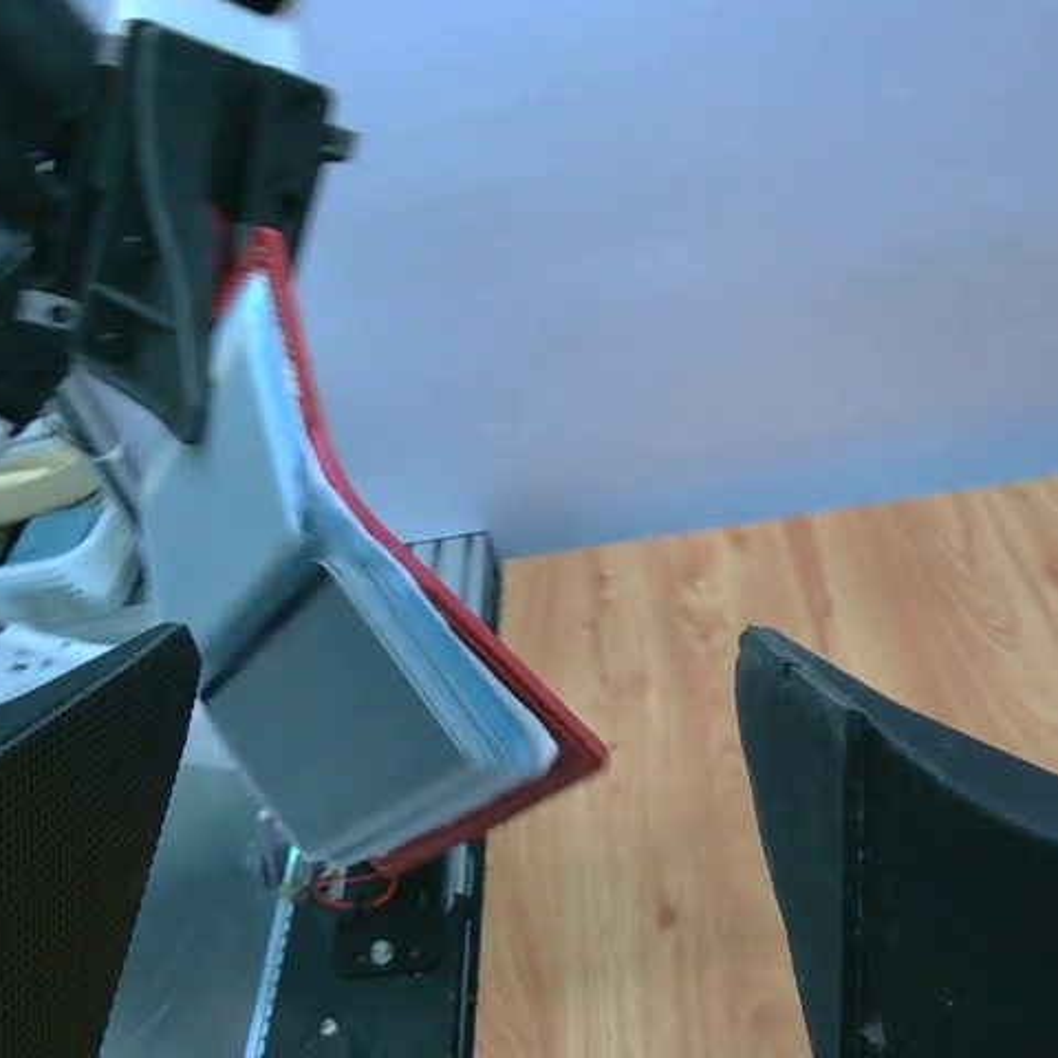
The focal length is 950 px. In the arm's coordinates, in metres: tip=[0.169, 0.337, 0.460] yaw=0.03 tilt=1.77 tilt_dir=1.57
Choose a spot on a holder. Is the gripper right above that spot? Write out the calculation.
Holder: pixel (349, 706)
Where the gripper would land: below the image
Offset right in the image: about -0.038 m
Offset up in the image: about 0.036 m
Image right, in the arm's axes = (cos(yaw), sin(yaw)) = (cos(0.03), sin(0.03)) = (1.000, 0.030)
Image up, in the arm's axes = (-sin(yaw), cos(yaw)) = (-0.030, 1.000)
Move = offset right * image right + offset up * image up = -0.038 * (1.000, 0.030) + 0.036 * (-0.030, 1.000) = (-0.039, 0.035) m
Target = tip + move = (0.169, 0.337) + (-0.039, 0.035) = (0.130, 0.372) m
Distance to move = sqrt((-0.039)^2 + 0.035^2) = 0.052 m
Lined up (within 0.02 m)? 0.052 >= 0.02, so no
